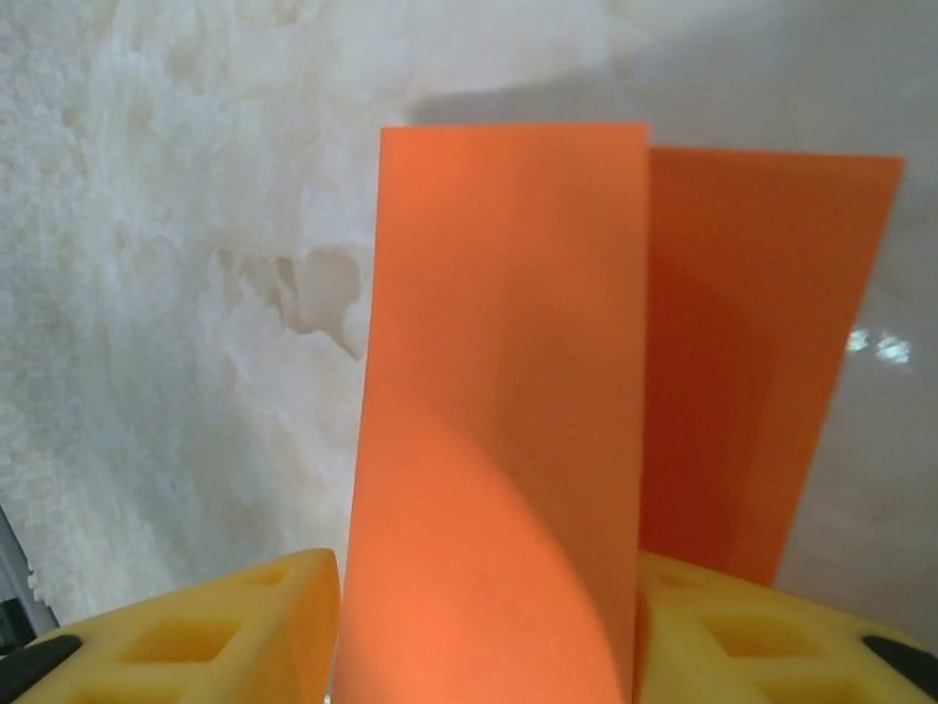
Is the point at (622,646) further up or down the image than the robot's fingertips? In the image, the point at (622,646) appears further down.
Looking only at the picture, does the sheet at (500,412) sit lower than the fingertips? No.
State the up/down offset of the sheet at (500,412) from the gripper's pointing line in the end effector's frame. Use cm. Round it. About 3 centimeters up.
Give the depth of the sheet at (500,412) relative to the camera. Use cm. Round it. It's roughly 8 centimeters from the lens.
